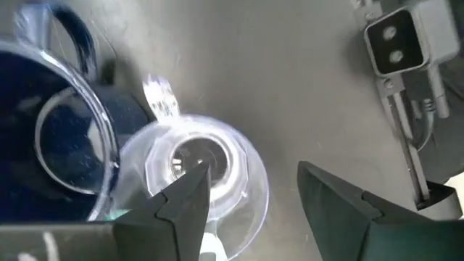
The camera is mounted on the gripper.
Question: In a depth map coloured red for near and blue for far, would the mug at (55, 111) be bluer than the handle at (34, 14)?
A. no
B. yes
Answer: B

Question: Relative to the gripper, which way, left or right in the camera view, is the handle at (34, 14)'s sideways misalignment?
A. right
B. left
Answer: B

Question: Starting from the middle of the photo, should the arm slide right or left to touch the mug at (55, 111)?
A. left
B. right
Answer: A

Question: From the camera's view, which way would the handle at (34, 14) have to be slid to move it toward the gripper, right or left?
A. left
B. right
Answer: B

